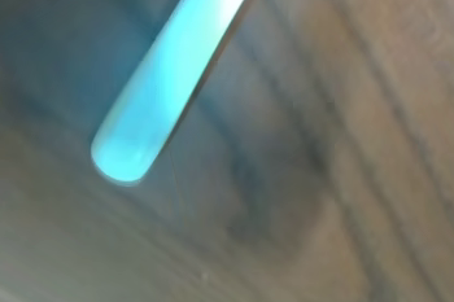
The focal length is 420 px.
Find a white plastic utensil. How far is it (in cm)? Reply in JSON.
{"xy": [149, 106], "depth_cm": 13.9}
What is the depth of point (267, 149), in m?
0.142
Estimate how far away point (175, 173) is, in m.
0.160
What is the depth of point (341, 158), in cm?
13.7
